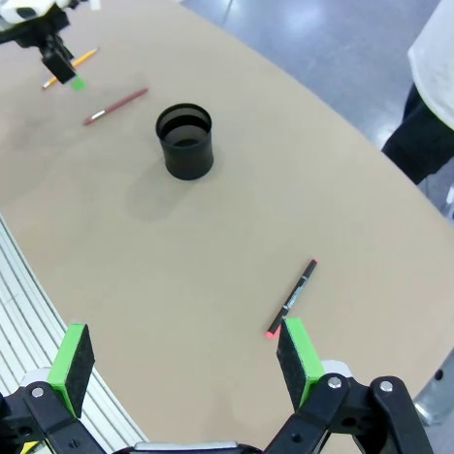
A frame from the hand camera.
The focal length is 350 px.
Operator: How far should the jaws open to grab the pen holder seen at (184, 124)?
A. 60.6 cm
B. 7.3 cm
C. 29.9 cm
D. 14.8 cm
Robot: B. 7.3 cm
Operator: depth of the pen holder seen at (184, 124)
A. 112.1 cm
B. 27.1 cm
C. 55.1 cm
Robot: C. 55.1 cm
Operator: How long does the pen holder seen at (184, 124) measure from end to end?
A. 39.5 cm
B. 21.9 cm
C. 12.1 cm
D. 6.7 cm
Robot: C. 12.1 cm
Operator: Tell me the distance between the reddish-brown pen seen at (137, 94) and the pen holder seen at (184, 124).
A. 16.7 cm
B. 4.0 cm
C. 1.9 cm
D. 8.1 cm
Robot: A. 16.7 cm
